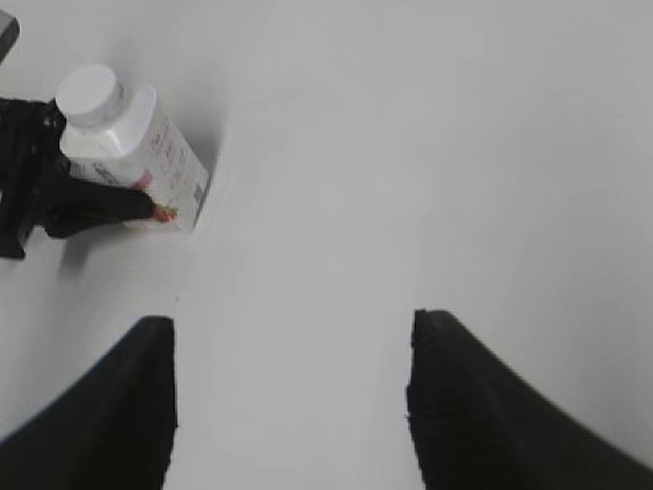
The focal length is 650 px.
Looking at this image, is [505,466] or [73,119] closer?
[505,466]

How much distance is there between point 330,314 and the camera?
0.416 m

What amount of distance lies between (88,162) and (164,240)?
9.2 centimetres

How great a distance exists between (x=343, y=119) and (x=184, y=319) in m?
0.187

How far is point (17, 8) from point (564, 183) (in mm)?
547

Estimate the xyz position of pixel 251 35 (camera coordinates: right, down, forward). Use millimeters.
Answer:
(-65, -180, 549)

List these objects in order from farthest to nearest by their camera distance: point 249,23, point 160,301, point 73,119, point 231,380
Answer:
point 249,23 → point 160,301 → point 231,380 → point 73,119

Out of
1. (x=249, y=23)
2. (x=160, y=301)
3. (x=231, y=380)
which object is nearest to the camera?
(x=231, y=380)

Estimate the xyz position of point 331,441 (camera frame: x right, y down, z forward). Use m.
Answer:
(0.003, 0.113, 0.380)

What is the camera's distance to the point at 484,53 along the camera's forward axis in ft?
1.586

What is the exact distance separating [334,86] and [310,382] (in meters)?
0.232

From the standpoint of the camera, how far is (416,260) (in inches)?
16.52

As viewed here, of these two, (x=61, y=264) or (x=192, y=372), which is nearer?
(x=192, y=372)

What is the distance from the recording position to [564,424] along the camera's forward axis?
0.276 feet

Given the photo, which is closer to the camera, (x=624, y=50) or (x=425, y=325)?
(x=425, y=325)

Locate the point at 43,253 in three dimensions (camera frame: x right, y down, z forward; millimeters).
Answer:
(-216, 7, 489)

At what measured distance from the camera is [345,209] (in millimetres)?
449

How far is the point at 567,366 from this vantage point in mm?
370

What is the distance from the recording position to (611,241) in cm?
39.7

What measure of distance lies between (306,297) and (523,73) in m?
0.223

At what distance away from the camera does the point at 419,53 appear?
1.635ft

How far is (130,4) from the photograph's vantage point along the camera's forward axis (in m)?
0.604

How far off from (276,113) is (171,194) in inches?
4.56
